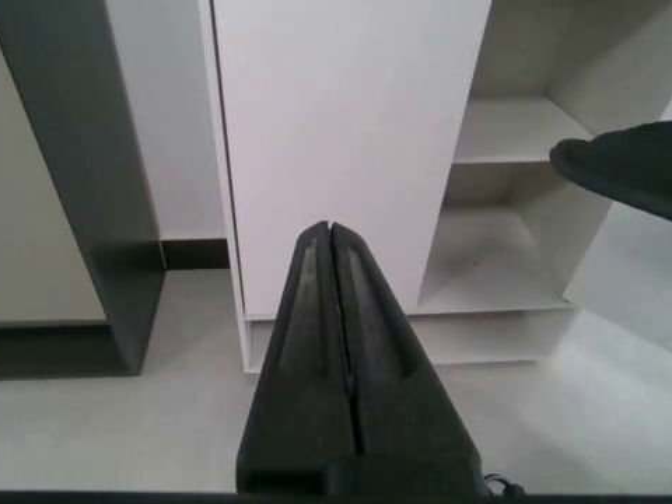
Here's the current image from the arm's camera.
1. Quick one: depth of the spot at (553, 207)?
57.1 centimetres
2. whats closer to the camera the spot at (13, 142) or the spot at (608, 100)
the spot at (13, 142)
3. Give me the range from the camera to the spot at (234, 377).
55.6 centimetres
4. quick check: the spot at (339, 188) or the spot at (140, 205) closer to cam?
the spot at (339, 188)
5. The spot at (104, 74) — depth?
47.1 centimetres
